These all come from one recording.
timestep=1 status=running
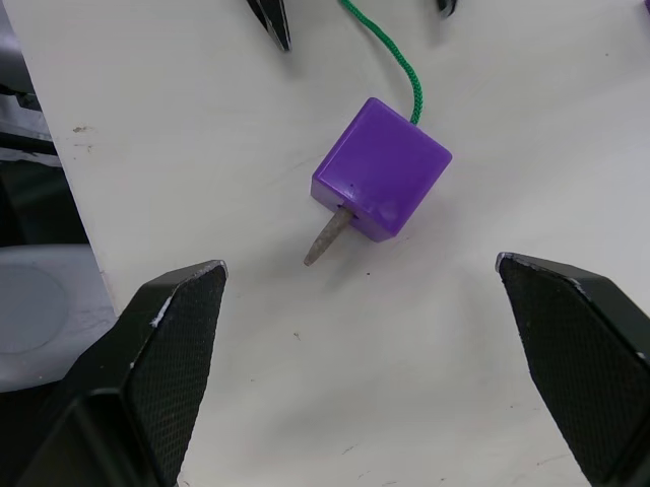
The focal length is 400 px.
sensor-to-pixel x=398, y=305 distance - 132mm
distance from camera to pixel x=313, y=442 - 126mm
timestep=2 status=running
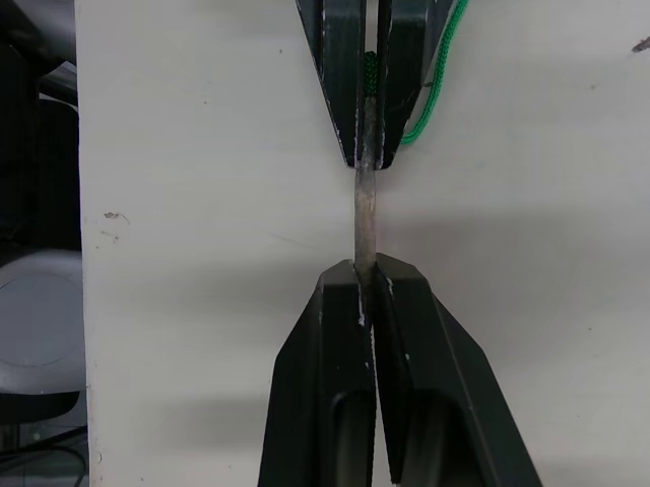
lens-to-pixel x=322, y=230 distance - 109mm
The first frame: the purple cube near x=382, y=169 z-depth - 111mm
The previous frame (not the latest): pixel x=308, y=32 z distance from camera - 140mm
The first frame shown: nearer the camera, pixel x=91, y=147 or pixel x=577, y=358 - pixel x=577, y=358
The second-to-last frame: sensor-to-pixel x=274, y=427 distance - 125mm
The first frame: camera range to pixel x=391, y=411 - 129mm
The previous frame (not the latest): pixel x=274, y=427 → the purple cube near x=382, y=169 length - 86mm
